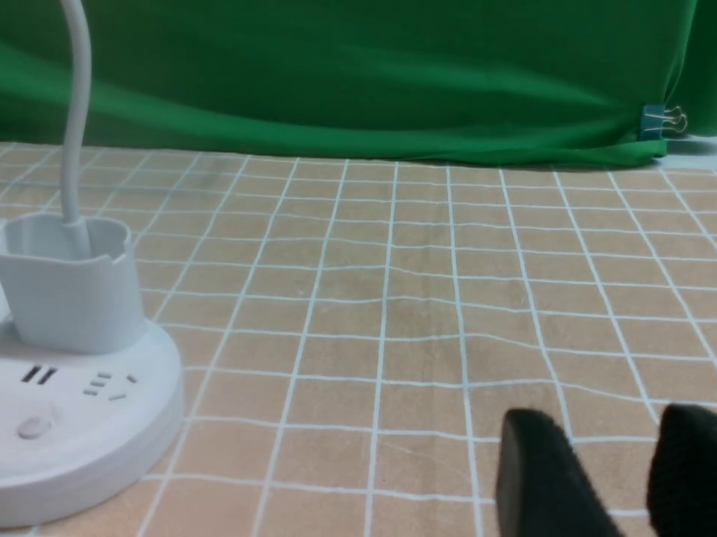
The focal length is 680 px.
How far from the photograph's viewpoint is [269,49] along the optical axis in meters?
0.577

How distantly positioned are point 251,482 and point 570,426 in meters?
0.163

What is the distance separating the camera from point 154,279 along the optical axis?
462mm

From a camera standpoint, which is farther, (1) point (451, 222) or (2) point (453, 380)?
(1) point (451, 222)

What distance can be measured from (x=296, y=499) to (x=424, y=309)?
16.7 centimetres

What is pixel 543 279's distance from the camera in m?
0.464

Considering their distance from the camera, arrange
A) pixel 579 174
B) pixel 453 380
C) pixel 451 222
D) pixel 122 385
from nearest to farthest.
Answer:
pixel 122 385, pixel 453 380, pixel 451 222, pixel 579 174

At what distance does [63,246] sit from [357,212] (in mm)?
253

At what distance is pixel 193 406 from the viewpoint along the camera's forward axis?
0.355 meters

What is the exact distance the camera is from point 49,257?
1.135ft

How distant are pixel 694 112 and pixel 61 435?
57.8 cm

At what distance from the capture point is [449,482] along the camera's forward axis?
0.312 m

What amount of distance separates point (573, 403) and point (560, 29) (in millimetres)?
340

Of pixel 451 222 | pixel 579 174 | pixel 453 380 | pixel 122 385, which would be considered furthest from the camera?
pixel 579 174

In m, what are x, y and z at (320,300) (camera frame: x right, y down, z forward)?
(-0.025, 0.021, 0.441)

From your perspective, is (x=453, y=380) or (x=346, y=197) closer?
(x=453, y=380)

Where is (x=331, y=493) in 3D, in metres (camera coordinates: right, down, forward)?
(-0.012, 0.102, 0.306)

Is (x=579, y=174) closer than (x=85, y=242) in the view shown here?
No

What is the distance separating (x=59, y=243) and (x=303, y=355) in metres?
0.144

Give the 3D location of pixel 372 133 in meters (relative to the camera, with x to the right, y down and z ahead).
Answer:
(0.013, -0.123, 0.618)

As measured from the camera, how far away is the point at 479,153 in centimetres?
62.1

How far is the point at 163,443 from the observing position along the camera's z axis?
0.322 meters

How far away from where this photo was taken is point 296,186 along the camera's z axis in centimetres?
58.9
